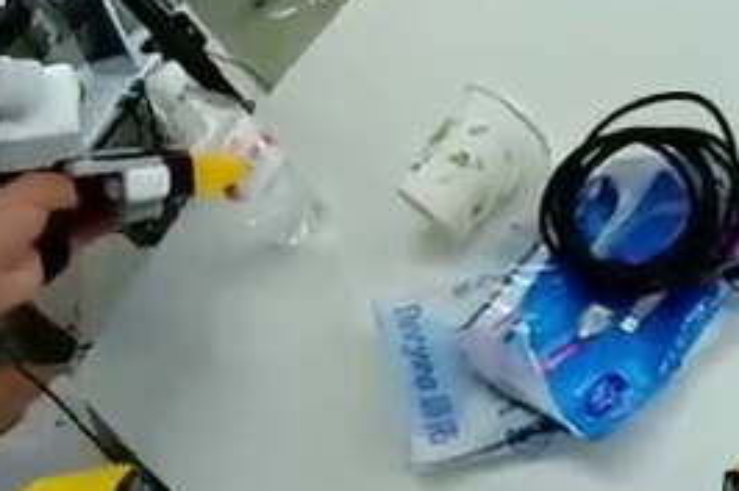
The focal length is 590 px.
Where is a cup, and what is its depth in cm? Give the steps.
Position in the image: (468, 159)
Endpoints: (431, 228), (521, 111)
Size in the image = √((521 - 431)² + (228 - 111)²) = 148 px
Physical size ≈ 8.8 cm
Depth = focal length · physical size / size in the image = 590 · 8.8 / 148 = 35.1 cm
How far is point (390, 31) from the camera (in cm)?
66.8
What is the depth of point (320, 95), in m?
0.648
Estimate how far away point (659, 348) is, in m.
0.235
